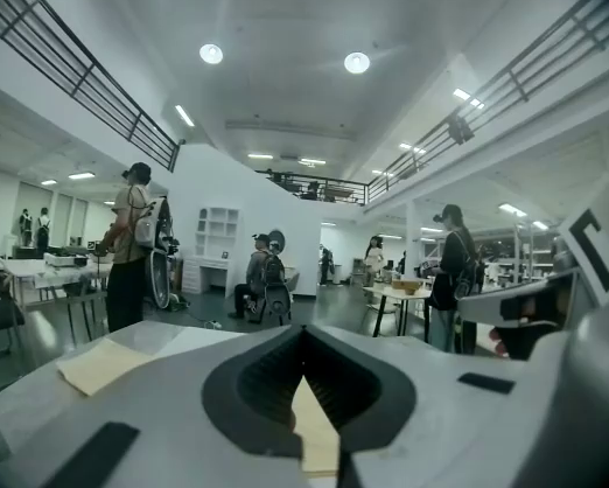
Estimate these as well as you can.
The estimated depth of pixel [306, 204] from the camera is 13 ft.
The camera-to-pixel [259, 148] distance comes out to 25 ft.
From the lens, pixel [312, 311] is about 10 ft away.
